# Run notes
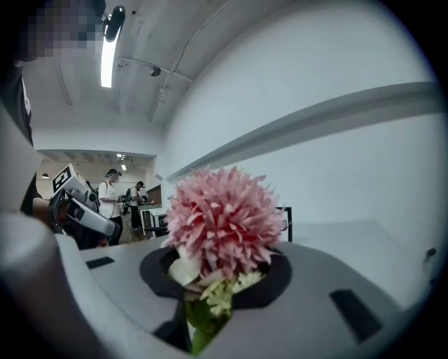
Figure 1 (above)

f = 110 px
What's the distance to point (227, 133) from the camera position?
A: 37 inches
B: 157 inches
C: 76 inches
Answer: A
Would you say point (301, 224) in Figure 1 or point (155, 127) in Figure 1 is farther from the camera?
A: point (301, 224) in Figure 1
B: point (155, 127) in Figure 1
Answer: B
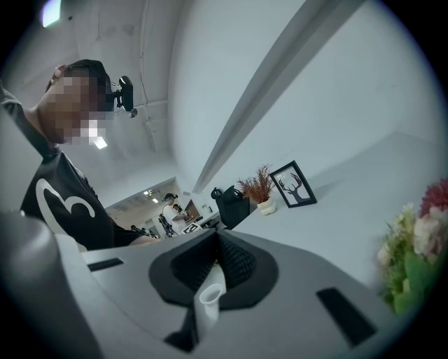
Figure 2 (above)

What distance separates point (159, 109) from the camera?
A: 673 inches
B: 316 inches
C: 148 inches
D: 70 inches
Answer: D
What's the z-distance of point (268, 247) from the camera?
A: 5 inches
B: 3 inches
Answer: B
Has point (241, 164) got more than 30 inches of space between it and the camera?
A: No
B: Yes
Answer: B
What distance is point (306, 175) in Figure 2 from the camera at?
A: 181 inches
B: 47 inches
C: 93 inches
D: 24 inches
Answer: D
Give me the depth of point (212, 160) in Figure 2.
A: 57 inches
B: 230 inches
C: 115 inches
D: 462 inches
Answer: A
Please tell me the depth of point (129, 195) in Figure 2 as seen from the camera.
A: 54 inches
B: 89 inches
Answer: B
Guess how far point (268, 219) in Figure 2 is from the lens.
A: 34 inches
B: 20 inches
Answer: B
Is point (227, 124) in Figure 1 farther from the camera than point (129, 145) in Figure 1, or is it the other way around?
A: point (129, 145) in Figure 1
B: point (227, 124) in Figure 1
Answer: A
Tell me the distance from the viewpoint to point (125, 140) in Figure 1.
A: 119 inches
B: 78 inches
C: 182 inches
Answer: B
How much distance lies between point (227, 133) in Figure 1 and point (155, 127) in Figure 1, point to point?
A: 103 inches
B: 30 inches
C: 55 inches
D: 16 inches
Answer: A
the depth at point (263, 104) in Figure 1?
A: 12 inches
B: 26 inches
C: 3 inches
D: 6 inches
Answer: B
